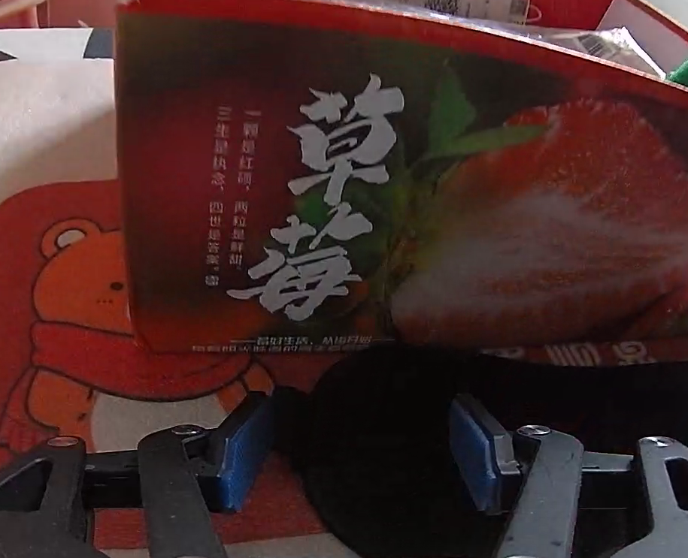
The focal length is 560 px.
is pixel (x=537, y=3) behind pixel (x=535, y=95) depth-wise
Answer: yes
What's the depth of pixel (x=506, y=58) in this frame? Tell me briefly.
Answer: Roughly 13 centimeters from the viewpoint.
What's the distance to pixel (x=203, y=233) from the camera position? Tell me briefly.
Answer: Maybe 15 centimeters.
What distance is pixel (x=651, y=167) from the camera at? Answer in a sentence.
Answer: It's about 16 centimeters away.
Give the depth of pixel (x=494, y=53) relative to the camera. Tell me briefly.
Answer: 13 centimeters from the camera.
Please determine how far apart pixel (x=203, y=233) and pixel (x=535, y=95) are. Tell me briefly.
Answer: Around 10 centimeters, point to point.
